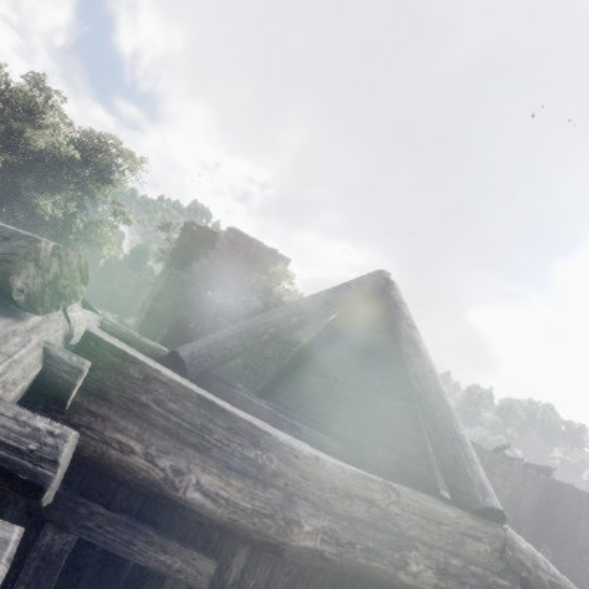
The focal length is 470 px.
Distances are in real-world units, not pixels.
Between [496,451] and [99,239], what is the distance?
81.4 feet

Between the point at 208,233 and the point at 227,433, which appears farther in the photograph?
the point at 208,233

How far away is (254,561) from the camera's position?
372cm

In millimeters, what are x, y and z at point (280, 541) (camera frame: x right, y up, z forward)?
(-104, -1966, 3693)

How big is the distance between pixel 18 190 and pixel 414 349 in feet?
54.7

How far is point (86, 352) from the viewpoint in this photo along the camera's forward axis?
11.4 feet

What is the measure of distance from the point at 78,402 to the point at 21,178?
16.2 metres

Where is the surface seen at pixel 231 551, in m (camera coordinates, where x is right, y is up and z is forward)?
(-0.49, -2.04, 3.68)

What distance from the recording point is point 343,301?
8.01 meters

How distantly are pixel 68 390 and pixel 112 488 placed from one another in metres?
1.06

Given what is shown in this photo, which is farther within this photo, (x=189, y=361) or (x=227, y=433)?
(x=189, y=361)

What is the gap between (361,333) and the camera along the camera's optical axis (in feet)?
30.0

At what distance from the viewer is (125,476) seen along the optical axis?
3.43 meters

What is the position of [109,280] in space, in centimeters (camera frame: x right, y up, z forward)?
(-2218, 149, 5743)

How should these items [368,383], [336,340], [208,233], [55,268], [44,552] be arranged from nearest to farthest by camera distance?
[55,268]
[44,552]
[368,383]
[336,340]
[208,233]

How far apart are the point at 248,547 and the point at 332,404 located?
5016 millimetres

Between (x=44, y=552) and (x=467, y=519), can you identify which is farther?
(x=467, y=519)

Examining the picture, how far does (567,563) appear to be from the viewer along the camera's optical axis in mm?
26040

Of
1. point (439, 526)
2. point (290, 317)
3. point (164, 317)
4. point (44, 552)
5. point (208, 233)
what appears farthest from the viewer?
point (208, 233)

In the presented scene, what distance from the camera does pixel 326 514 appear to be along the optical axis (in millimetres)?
3886

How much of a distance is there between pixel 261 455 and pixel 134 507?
101 centimetres

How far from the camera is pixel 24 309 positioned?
272 cm

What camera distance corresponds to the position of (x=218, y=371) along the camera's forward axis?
88.1 feet
